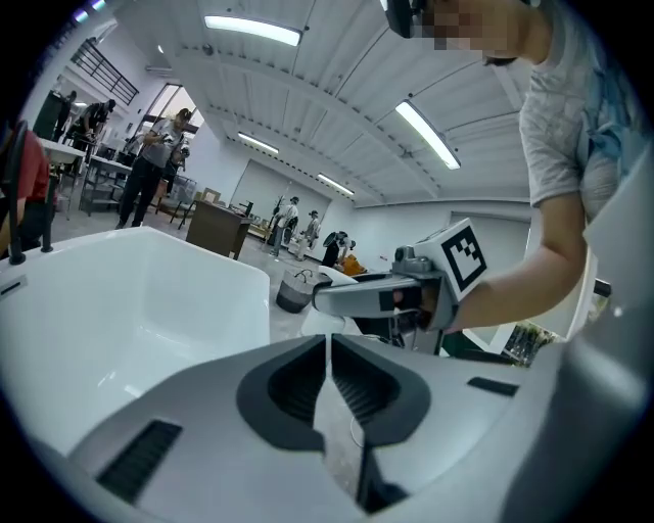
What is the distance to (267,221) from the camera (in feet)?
15.948

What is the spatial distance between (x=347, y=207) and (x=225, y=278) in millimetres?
5212

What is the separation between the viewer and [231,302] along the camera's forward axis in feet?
2.324

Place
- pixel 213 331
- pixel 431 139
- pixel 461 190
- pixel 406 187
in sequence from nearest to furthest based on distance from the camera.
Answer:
pixel 213 331, pixel 431 139, pixel 461 190, pixel 406 187

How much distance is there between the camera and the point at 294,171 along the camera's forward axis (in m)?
4.640

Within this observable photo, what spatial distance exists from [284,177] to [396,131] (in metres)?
3.835

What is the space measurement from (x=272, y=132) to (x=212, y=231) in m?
3.416

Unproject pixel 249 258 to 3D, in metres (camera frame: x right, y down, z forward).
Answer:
(-1.494, -0.035, 2.744)

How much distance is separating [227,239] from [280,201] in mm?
3925

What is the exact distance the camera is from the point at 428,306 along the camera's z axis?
0.132 meters

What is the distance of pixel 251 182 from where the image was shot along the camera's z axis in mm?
4385

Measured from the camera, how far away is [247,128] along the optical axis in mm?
2838

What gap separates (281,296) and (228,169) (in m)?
4.974

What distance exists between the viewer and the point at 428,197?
293.5 cm

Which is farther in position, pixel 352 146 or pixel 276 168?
pixel 276 168

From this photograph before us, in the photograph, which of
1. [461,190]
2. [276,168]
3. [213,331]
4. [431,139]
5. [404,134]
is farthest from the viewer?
[276,168]

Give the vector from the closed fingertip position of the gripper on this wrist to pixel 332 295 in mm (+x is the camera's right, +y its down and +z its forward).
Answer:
(-4, -19, 39)

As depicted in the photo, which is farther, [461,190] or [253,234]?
[253,234]

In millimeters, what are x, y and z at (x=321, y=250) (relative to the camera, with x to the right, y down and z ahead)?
(-257, -364, 5555)

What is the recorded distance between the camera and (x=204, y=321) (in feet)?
2.158

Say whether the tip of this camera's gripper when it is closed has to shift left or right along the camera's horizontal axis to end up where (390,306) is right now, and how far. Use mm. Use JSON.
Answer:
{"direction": "right", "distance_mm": 51}

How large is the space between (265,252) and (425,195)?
409.7 centimetres

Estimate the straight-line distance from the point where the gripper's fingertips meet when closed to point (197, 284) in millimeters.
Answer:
869

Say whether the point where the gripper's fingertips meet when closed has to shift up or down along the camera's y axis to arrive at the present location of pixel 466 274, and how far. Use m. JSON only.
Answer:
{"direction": "up", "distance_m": 0.040}

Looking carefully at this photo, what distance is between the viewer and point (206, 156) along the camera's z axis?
12.091 ft

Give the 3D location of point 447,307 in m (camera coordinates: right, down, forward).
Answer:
(0.116, 0.046, 0.126)
